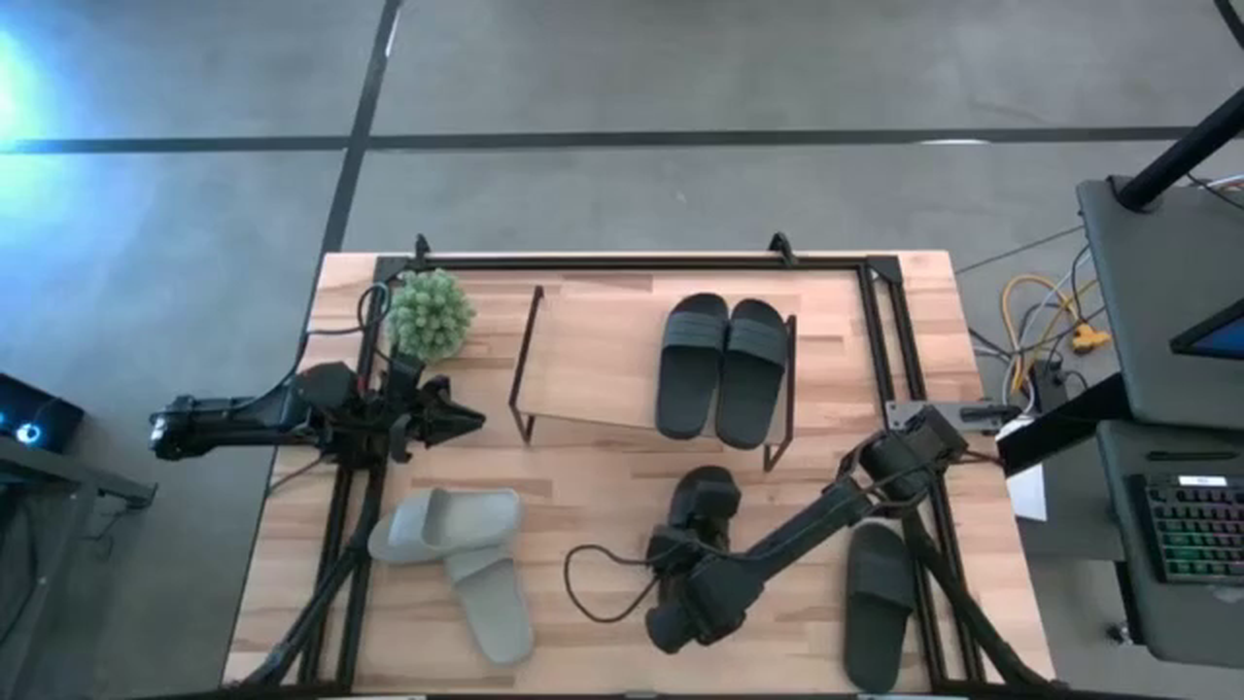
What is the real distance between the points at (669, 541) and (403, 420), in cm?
37.8
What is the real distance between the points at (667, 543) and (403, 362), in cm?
42.7
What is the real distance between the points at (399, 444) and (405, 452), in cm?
1.2
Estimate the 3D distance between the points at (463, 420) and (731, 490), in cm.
37.8
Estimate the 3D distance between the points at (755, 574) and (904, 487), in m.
0.192
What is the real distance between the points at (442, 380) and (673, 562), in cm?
42.4
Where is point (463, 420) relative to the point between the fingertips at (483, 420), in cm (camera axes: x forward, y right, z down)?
-1.8, -2.3, -0.2
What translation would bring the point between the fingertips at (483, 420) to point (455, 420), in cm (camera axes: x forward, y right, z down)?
-2.1, -3.2, -0.2
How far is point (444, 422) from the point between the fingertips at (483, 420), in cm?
5.3
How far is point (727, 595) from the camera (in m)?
0.684
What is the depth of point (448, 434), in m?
0.846
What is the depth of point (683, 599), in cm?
74.3
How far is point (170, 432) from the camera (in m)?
0.870
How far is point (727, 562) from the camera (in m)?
0.693
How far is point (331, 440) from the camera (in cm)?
90.7
